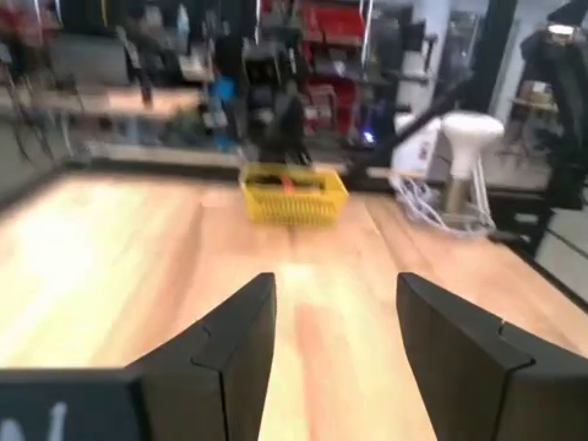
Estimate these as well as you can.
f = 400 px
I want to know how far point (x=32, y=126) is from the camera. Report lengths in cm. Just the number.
197.1
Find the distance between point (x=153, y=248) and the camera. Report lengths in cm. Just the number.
49.1
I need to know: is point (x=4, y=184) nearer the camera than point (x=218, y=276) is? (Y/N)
N.
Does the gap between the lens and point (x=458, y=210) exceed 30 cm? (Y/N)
Y.
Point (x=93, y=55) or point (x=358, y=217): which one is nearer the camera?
point (x=358, y=217)
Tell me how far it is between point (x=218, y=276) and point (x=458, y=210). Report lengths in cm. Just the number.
42.7
